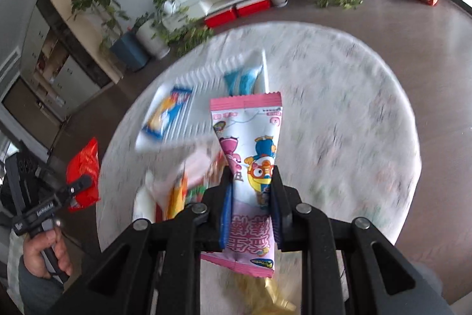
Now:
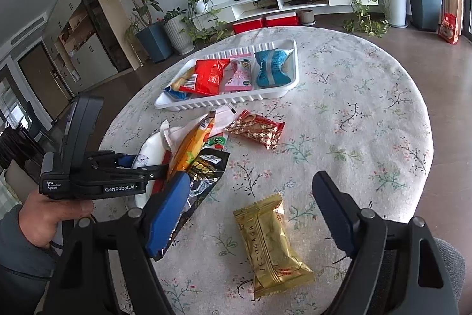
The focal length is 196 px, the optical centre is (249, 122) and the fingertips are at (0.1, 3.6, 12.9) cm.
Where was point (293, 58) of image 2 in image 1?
[263, 75]
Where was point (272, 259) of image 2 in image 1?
[262, 302]
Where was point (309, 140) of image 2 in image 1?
[287, 180]
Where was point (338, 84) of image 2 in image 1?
[314, 102]
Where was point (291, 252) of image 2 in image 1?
[277, 295]
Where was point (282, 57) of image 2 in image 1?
[250, 80]
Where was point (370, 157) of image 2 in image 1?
[351, 192]
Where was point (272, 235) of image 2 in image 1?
[258, 285]
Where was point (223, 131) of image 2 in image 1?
[203, 177]
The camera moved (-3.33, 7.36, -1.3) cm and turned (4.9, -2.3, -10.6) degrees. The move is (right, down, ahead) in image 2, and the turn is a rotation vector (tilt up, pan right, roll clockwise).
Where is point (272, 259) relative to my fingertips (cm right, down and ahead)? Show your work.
In image 1: (262, 302)
Lens distortion: too large to triangulate
Depth by eye ≈ 12.4 cm
Right of the camera ≈ 1.8 cm
Down from the camera ≈ 10.6 cm
From the fingertips = (right, down, depth) - fingertips = (1.8, 10.6, 12.4) - (0.1, 3.6, 12.9) = (1.7, 7.0, -0.5) cm
Between the fingers? no
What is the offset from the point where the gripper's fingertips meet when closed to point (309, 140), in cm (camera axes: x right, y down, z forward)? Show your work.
In image 1: (287, 180)
Lens distortion: small
Without the rotation = (287, 180) rotated by (-4.9, 2.3, 10.6) degrees = (283, 206)
Shift in y = 206 - 140 = 66 px
Pixels from centre = 206 - 122 = 84 px
Depth = (focal length * move down - pixels from centre * move ahead) / shift = (196 * 7.36 - 84 * (-1.3)) / 66 = (1442.56 - (-109.2)) / 66 = 1551.76 / 66 = 23.5 cm
Right of the camera ≈ 7.4 cm
Down from the camera ≈ 2.3 cm
From the fingertips = (right, down, depth) - fingertips = (7.4, 2.3, 23.5) - (0.1, 3.6, 12.9) = (7.3, -1.3, 10.6) cm
Between the fingers? no
